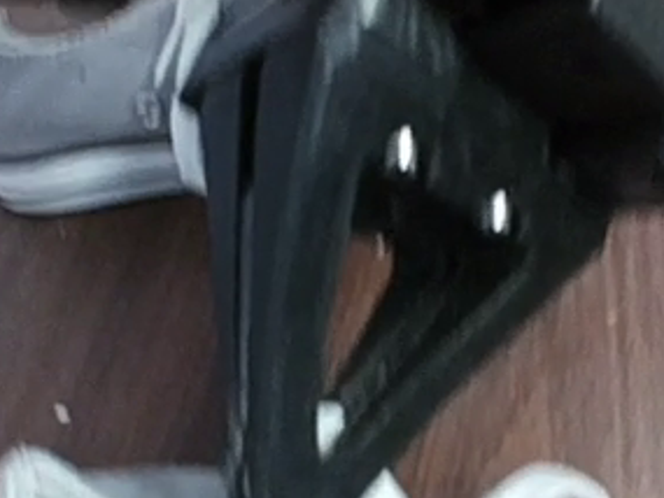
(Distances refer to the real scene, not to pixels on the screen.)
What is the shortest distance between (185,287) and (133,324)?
21 millimetres

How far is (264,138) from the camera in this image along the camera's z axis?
0.121m

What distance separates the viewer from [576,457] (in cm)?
20.9

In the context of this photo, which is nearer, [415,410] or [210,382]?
[415,410]

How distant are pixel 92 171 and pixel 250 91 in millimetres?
145

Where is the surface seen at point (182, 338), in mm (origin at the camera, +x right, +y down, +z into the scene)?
(-47, 28, 244)

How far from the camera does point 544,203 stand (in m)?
0.129

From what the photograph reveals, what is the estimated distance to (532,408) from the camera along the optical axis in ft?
0.718

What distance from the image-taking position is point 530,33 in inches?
4.37

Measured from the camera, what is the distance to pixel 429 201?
12.4cm

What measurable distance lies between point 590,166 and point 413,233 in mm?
34

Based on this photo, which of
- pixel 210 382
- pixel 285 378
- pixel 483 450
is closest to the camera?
pixel 285 378

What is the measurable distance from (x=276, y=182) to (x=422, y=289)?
0.142 feet

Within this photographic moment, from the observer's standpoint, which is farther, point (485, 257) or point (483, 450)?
point (483, 450)

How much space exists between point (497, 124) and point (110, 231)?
7.23 inches

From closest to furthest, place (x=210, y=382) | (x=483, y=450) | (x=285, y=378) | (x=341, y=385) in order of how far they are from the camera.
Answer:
1. (x=285, y=378)
2. (x=341, y=385)
3. (x=483, y=450)
4. (x=210, y=382)

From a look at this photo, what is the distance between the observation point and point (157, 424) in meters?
0.228

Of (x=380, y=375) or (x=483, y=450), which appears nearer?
(x=380, y=375)

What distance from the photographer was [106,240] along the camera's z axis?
271 mm

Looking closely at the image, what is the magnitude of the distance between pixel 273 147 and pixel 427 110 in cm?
2.4

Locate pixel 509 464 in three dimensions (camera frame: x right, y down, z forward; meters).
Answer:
(0.049, 0.060, 0.210)

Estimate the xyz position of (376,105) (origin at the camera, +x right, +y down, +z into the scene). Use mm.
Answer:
(6, -21, 112)

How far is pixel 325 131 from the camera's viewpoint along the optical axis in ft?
0.362
